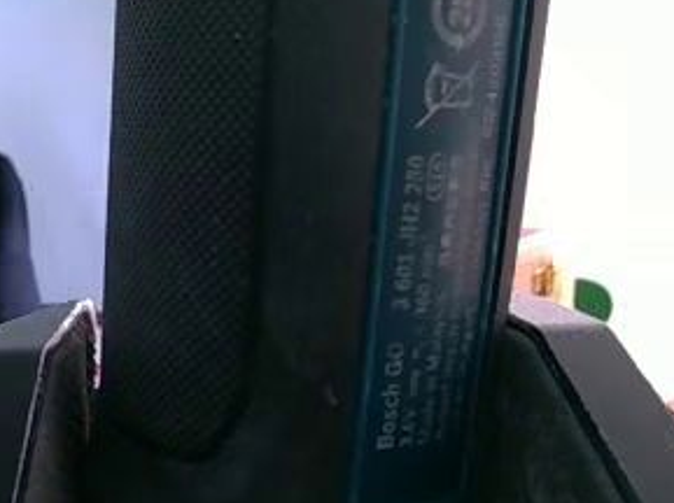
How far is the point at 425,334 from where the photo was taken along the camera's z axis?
2.96 inches

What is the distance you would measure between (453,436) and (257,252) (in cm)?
2.3

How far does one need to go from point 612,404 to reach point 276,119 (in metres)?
0.03

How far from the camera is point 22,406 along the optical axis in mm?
72

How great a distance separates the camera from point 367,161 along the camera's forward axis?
7.1 centimetres

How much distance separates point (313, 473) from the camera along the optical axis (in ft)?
0.25

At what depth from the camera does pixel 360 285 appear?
7.3 centimetres

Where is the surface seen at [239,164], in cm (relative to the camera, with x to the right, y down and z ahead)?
(-0.8, -0.7, 7.3)

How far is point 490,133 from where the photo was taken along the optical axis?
7.5 centimetres

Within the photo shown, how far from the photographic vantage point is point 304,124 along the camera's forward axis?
0.07m

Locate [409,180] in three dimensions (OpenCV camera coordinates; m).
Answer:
(0.005, -0.005, 0.072)

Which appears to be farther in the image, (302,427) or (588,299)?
(588,299)

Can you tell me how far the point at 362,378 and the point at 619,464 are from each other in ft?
0.06

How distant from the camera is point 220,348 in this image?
7.5 cm

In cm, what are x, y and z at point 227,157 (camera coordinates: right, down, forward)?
(-0.9, -0.7, 7.3)

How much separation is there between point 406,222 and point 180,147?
1.9cm

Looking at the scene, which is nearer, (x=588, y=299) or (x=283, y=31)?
(x=283, y=31)

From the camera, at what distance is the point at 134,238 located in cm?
7.8

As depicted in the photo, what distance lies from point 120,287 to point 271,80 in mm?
23

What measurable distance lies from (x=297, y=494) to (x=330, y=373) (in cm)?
1.1
